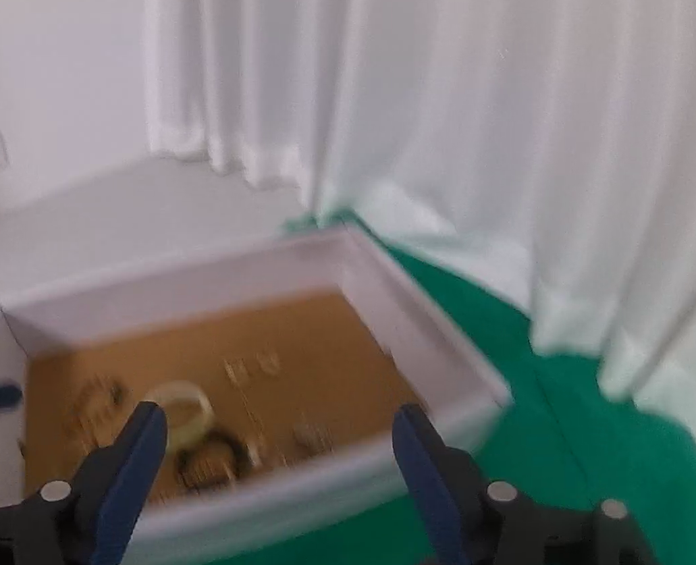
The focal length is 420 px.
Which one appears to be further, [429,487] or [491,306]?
[491,306]

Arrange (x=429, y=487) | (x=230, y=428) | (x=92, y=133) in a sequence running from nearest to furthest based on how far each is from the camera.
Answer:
(x=429, y=487) < (x=230, y=428) < (x=92, y=133)

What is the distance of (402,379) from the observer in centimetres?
47.2

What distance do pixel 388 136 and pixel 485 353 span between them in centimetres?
36.3

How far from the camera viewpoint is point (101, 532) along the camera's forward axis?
57 mm

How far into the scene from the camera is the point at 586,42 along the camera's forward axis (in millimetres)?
375

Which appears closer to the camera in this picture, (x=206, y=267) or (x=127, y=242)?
(x=206, y=267)

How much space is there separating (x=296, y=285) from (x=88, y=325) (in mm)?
276

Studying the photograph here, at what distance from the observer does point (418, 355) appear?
0.445 metres

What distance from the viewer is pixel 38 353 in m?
0.405

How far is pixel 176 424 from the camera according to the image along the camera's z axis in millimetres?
377

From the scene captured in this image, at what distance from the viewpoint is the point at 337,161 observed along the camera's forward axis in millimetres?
663

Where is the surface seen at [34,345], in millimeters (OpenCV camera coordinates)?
(-379, 78, 395)

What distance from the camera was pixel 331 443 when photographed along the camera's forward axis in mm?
391

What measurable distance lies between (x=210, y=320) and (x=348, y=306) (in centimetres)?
18.2

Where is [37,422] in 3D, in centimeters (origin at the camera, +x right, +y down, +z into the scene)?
(-33.0, 15.5, 33.6)

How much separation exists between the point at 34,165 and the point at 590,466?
1.160m

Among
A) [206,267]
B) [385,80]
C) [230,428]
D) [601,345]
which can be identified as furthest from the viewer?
[385,80]

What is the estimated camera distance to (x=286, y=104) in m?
0.772

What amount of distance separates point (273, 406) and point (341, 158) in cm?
41.6

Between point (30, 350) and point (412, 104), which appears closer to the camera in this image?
point (30, 350)

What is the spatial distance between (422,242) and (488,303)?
5.69 inches

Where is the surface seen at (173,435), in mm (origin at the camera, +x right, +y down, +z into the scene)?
(-169, 154, 366)
